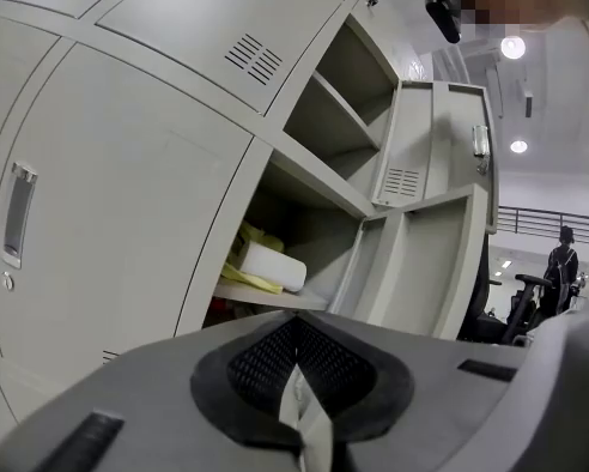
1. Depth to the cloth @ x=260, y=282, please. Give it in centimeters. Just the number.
32.4
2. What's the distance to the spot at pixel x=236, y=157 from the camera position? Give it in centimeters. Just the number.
19.6
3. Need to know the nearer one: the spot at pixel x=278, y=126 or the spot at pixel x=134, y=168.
spot at pixel x=134, y=168
